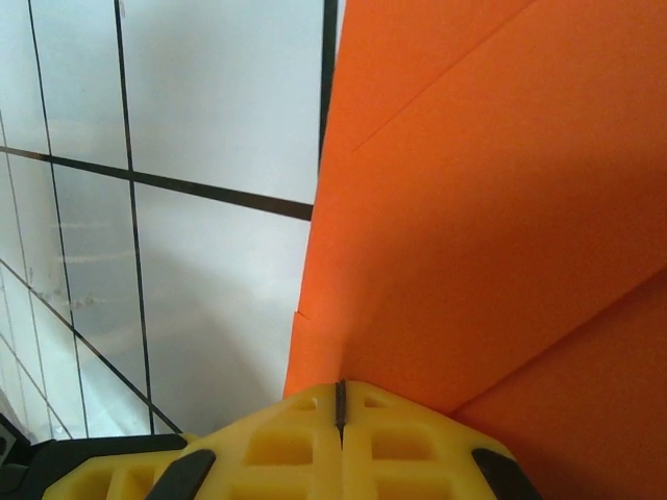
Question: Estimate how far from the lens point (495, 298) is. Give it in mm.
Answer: About 68 mm.

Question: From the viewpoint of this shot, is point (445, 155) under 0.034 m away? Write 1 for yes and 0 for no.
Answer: 0

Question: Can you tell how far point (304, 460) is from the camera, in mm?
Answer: About 72 mm.

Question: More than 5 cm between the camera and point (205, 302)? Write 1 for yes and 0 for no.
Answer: 1

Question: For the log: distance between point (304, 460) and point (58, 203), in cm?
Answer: About 21.8 cm.

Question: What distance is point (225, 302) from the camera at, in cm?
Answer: About 12.6 cm.

